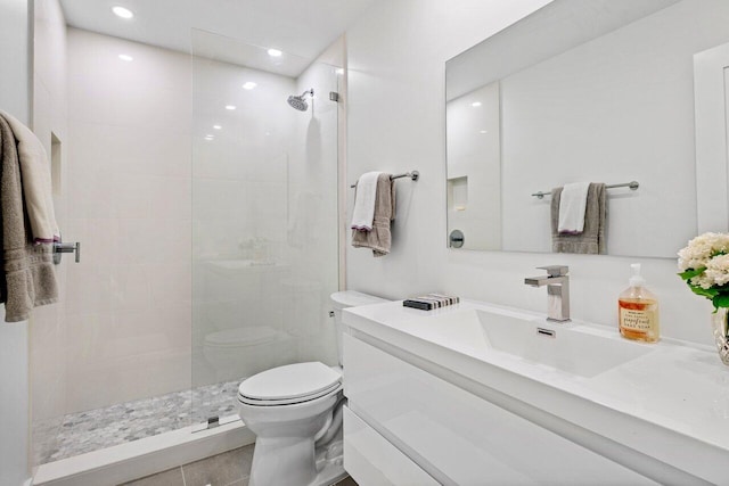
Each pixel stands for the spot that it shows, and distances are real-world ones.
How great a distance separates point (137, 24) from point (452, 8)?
74.9 inches

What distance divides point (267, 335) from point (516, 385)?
1642 mm

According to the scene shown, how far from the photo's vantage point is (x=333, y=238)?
2.22m

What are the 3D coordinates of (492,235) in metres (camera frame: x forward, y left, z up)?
(1.27, -0.46, 0.03)

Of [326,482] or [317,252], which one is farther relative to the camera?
[317,252]

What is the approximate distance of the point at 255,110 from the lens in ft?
6.35

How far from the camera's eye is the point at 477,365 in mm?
715

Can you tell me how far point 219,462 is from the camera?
5.71 feet

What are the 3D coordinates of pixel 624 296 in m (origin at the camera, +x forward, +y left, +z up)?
(0.87, -0.64, -0.13)

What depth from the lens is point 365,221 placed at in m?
1.68

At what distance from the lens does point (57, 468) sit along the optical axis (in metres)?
1.52

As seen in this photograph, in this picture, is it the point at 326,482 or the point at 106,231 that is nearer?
the point at 326,482

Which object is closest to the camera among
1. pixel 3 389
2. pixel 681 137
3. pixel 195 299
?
pixel 681 137

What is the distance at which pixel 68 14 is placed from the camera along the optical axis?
2.01 meters

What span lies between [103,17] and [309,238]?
1.76m

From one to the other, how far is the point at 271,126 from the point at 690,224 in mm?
1843

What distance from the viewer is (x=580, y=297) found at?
1.02 metres

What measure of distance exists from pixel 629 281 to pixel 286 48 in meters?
2.36

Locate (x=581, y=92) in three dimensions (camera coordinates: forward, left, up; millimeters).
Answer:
(1026, -635, 440)

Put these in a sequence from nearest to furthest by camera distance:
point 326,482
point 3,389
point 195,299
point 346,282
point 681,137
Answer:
point 681,137, point 3,389, point 326,482, point 195,299, point 346,282

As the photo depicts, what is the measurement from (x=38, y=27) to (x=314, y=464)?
2230mm

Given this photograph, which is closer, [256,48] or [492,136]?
[492,136]

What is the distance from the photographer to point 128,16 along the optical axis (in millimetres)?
2039
